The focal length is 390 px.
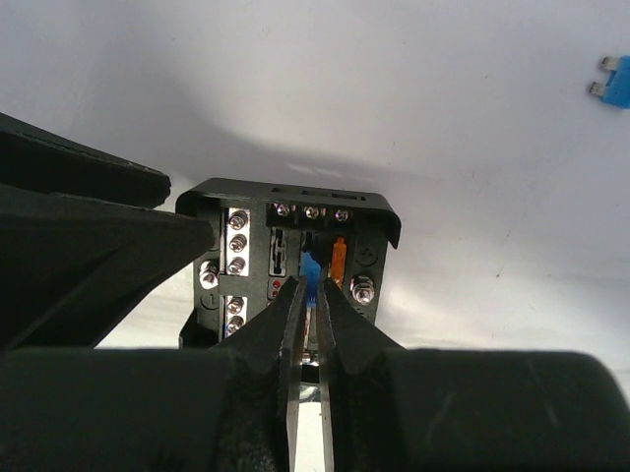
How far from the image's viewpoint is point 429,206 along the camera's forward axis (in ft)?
0.590

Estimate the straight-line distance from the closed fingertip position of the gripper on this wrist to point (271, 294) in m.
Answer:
0.022

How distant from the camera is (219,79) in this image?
0.165 m

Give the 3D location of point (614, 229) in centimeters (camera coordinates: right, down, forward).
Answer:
(14.0, -0.4, 18.1)

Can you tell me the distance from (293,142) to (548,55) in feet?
0.367

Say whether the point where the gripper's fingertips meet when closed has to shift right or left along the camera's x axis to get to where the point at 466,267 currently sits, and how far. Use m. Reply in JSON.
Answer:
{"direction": "right", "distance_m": 0.078}

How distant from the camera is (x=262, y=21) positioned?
6.17 inches

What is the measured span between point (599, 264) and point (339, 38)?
16.2 cm

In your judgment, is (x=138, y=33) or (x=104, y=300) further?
(x=138, y=33)

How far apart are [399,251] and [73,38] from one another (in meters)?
0.171

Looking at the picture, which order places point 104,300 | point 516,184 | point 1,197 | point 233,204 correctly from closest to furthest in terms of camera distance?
point 1,197, point 104,300, point 233,204, point 516,184

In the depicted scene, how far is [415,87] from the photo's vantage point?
163 mm

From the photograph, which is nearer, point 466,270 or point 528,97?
point 528,97

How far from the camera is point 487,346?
0.203 metres

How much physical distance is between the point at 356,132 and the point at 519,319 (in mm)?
127

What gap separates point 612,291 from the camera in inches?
7.52

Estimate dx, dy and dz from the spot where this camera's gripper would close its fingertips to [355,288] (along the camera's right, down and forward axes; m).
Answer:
(0.022, 0.004, 0.018)

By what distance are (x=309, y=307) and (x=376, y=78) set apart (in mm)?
100

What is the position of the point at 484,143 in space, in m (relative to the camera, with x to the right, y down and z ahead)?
(0.074, -0.042, 0.170)

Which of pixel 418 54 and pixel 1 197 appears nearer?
pixel 1 197

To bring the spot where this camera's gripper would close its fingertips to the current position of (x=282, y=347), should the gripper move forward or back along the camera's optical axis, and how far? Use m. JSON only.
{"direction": "back", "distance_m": 0.068}

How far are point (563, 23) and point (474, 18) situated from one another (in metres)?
0.036

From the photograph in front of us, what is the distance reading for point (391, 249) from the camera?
0.187 meters

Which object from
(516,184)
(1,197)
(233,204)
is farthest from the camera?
(516,184)

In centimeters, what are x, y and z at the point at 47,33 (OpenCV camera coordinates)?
(-11.4, -8.6, 16.1)

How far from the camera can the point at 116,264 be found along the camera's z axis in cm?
11.8

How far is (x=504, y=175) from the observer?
17.4cm
